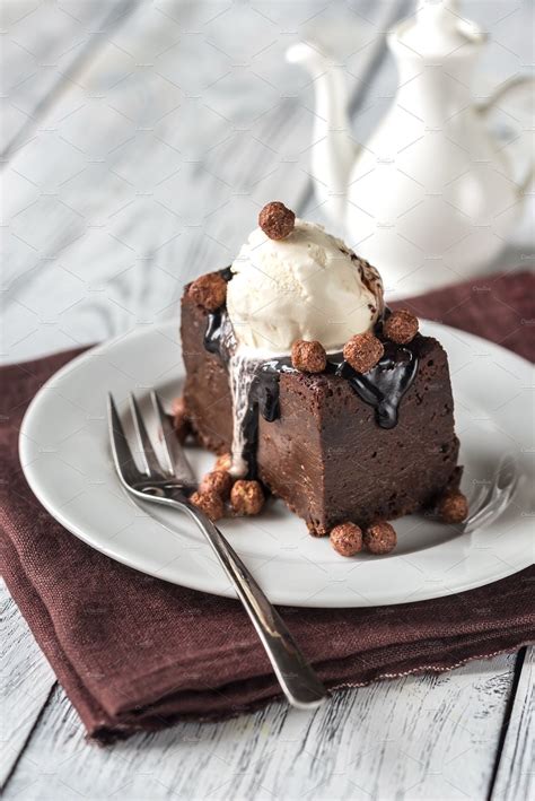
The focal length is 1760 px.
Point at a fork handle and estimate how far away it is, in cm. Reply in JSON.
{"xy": [265, 621], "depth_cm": 50.7}
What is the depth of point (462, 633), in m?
0.52
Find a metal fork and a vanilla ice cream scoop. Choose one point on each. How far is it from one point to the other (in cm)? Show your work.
Metal fork: at (242, 580), depth ≈ 52.3 cm
Vanilla ice cream scoop: at (300, 290), depth ≈ 56.3 cm
Offset in the image plane ≈ 9.0 cm
Depth offset = 56.3 - 52.3 = 4.0 cm
Distance = √(offset in the image plane² + depth offset²) = √(9.0² + 4.0²) = 9.8 cm
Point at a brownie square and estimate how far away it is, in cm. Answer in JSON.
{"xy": [334, 435], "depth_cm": 55.6}
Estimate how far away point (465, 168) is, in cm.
72.4
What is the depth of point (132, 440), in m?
0.62
